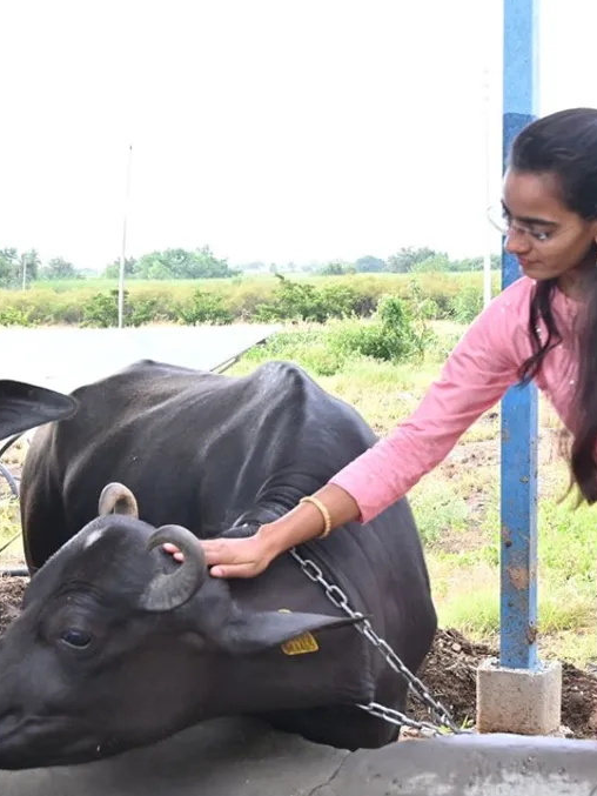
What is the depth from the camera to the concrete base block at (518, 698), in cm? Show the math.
Edges: (475, 698), (561, 698)
Physical span across the view ≈ 29.5 cm
Span in pixels = 561 - 475 = 86 px
Focal length ≈ 1460 px
Depth = focal length × physical span / span in pixels = 1460 × 29.5 / 86 = 500.8 cm
